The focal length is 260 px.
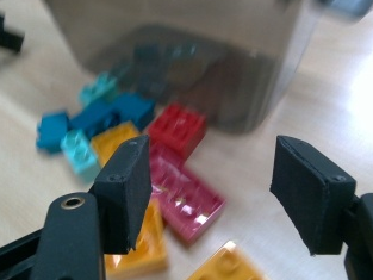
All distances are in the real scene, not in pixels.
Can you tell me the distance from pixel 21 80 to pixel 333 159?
29.3 cm

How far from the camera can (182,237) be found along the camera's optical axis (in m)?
0.150

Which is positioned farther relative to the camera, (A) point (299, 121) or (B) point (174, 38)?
(A) point (299, 121)

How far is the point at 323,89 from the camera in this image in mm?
231

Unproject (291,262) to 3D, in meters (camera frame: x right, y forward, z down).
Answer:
(0.058, 0.141, 0.068)

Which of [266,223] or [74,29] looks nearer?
[266,223]

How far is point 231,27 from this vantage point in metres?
0.128

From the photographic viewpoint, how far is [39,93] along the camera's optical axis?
9.74 inches

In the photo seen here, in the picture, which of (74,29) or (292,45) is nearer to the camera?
(292,45)

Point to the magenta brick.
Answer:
(186, 194)

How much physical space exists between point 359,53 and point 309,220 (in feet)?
0.866

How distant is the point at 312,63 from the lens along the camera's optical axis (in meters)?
0.256

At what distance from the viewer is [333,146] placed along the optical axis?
190mm

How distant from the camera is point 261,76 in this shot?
152 millimetres

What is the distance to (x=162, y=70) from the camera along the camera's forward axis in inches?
7.40

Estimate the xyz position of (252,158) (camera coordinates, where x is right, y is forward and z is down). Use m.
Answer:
(0.048, 0.188, 0.013)

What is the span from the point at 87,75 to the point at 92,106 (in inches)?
2.74

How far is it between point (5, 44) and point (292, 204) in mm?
317
